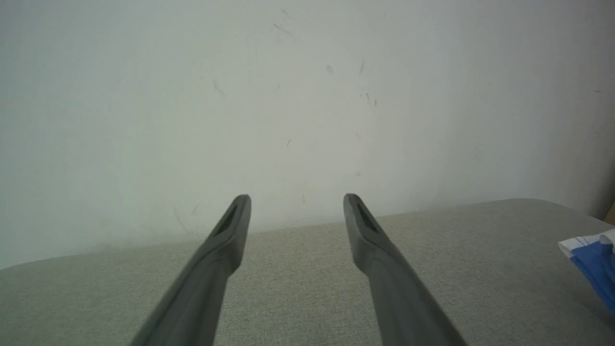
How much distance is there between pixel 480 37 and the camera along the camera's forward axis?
0.45 meters

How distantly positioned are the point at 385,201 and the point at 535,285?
13.49 inches

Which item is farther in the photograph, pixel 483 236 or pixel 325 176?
pixel 325 176

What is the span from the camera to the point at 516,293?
0.24 metres

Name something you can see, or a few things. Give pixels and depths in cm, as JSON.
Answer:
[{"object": "wall", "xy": [288, 72], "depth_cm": 41.1}]

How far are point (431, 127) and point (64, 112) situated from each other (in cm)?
68.9

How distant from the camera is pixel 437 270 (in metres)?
0.28

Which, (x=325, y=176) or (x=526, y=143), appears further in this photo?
(x=526, y=143)

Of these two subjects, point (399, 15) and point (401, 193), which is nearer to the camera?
point (399, 15)

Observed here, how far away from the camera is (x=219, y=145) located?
0.44 meters

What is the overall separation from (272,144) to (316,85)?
0.14m

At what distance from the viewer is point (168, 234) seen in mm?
502

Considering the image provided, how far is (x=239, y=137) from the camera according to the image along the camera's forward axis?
1.454 feet

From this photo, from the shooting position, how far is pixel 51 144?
0.38 meters

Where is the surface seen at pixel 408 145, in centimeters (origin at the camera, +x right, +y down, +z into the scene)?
(23.1, -4.9, 52.6)

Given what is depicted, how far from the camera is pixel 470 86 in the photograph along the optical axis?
1.623 ft

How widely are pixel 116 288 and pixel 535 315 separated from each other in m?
0.46

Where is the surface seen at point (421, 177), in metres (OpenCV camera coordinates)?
(0.283, 0.025, 0.570)
